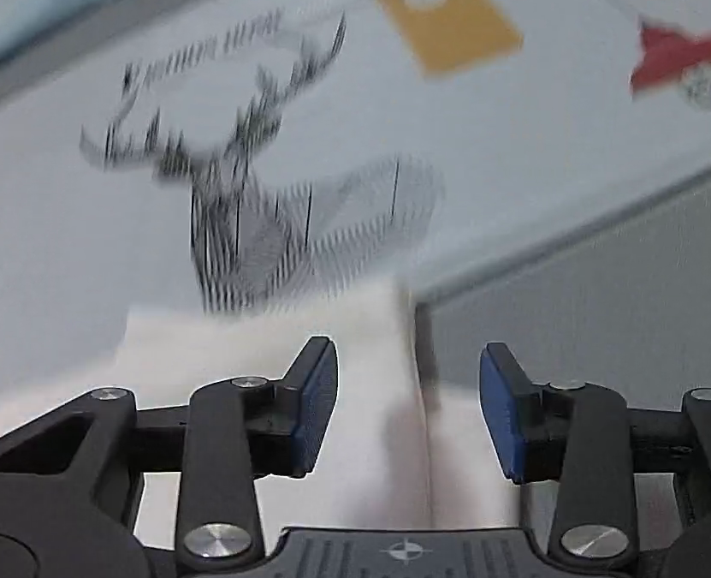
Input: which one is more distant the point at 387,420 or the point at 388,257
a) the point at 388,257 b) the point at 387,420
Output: a
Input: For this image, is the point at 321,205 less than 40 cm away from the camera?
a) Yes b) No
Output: a
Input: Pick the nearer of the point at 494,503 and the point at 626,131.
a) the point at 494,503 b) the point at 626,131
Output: a
